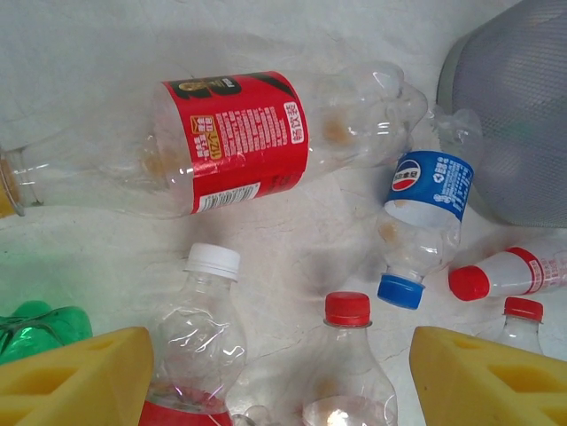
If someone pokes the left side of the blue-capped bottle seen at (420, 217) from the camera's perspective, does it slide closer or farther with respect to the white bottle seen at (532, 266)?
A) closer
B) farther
A
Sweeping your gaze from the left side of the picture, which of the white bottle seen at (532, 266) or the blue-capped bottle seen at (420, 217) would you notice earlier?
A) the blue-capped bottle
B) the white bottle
A
